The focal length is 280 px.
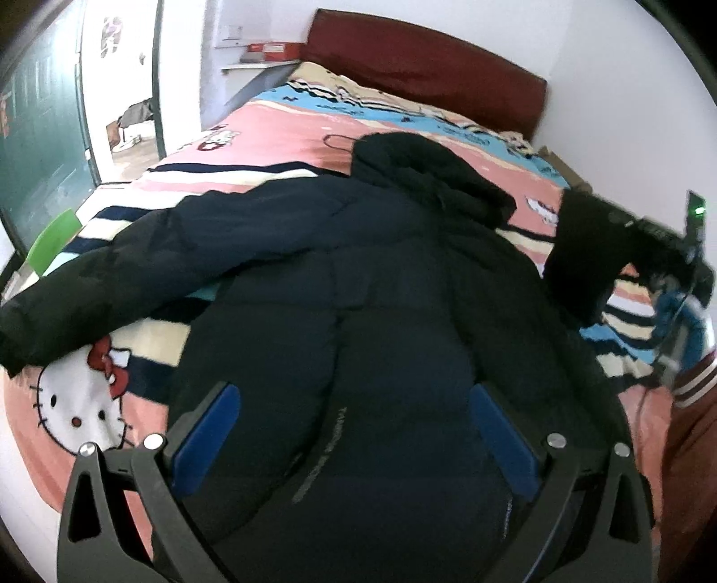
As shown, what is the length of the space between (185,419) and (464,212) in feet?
1.450

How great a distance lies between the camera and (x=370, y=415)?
6.68 inches

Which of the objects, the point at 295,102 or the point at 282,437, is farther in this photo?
the point at 295,102

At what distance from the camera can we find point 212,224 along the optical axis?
0.256 meters

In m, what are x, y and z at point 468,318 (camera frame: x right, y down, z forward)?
(0.119, 0.017, 0.273)

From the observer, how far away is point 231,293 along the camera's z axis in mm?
224

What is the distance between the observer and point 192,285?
23.8 cm

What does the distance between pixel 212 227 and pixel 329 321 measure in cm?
16.2

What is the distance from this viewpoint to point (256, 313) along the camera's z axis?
212mm

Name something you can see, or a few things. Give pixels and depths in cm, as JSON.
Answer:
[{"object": "dark puffer jacket", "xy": [359, 278], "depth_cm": 28.2}, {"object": "hood", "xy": [426, 166], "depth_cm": 47.6}]

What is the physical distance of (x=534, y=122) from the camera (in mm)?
1139

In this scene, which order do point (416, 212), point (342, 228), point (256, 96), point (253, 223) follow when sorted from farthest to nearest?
point (256, 96) → point (416, 212) → point (342, 228) → point (253, 223)

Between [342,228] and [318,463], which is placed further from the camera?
[342,228]

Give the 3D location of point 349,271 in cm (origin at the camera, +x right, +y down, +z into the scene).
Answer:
(-0.6, -3.2, 28.8)

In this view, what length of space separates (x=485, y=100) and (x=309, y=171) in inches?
54.36

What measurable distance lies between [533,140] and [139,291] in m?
1.945

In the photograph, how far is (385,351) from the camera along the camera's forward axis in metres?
0.214

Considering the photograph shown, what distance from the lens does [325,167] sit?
0.483m
